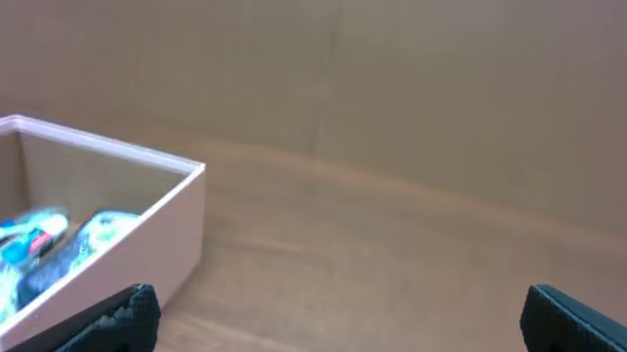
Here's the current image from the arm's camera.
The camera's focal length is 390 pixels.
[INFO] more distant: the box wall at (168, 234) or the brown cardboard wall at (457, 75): brown cardboard wall
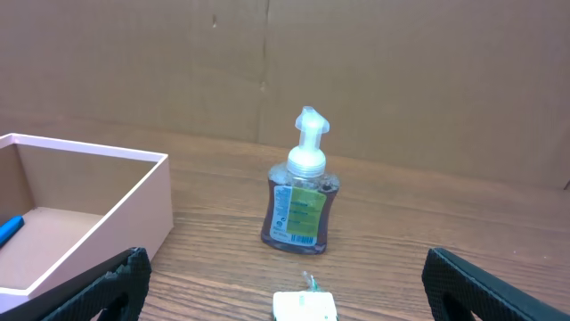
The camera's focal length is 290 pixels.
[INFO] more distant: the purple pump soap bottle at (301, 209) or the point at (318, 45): point at (318, 45)
